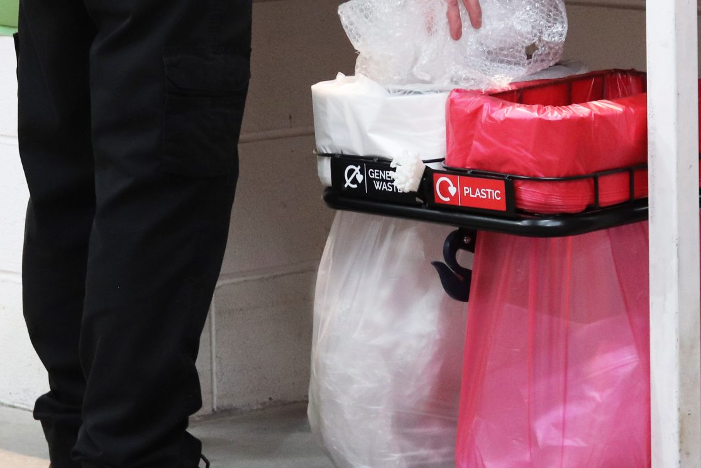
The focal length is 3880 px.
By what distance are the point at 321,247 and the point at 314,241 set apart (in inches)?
2.7

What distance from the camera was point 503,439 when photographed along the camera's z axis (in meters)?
4.36

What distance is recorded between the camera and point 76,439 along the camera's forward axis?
15.9ft

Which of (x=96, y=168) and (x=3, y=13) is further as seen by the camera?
(x=3, y=13)

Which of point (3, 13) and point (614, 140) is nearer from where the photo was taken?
point (614, 140)

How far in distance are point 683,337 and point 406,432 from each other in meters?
0.51

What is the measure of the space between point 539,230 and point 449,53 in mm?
364

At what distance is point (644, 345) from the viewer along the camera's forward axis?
4.33 metres

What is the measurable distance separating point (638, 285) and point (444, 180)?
253 millimetres

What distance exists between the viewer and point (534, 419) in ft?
14.2

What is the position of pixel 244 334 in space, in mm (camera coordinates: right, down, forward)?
(-159, 151, 5826)

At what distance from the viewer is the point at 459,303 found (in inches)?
179

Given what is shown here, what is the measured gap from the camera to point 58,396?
486cm

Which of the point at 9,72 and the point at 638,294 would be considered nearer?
the point at 638,294

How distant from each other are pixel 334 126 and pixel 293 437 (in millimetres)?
1179

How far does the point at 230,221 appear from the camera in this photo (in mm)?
5375

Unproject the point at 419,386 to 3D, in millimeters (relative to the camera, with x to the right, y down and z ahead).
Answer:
(81, 178, 4531)

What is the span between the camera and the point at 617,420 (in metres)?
4.31

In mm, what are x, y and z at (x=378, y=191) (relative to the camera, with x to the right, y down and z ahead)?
(32, -48, 4409)

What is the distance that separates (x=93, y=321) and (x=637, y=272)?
0.63 metres

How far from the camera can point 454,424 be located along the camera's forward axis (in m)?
4.58
